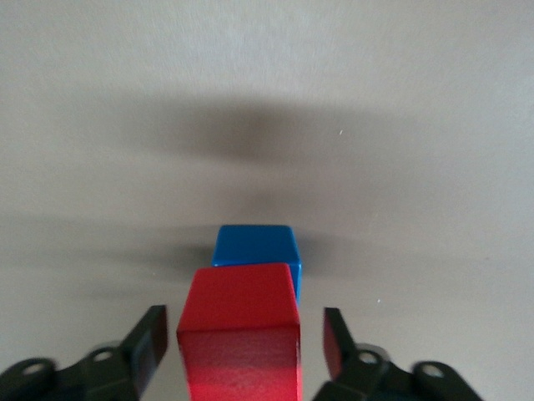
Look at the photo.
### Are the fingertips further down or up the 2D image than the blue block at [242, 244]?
down

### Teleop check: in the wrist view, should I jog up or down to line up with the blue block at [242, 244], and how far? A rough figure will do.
31 millimeters up

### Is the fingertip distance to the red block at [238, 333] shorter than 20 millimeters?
no

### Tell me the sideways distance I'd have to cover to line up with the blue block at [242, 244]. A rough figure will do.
5 millimeters left

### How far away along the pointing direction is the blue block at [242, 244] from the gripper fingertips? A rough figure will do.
33 millimeters

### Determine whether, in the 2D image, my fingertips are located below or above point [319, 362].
above

